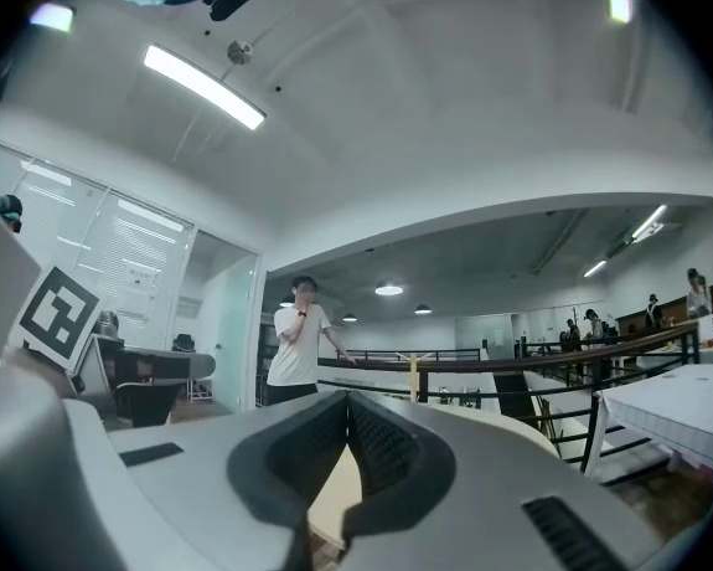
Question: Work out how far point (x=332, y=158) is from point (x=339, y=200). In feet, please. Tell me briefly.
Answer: roughly 2.4 feet

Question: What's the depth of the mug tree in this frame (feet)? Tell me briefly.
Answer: I'd say 2.1 feet.

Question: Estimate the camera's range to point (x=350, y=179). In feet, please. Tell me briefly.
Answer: Somewhere near 7.3 feet.

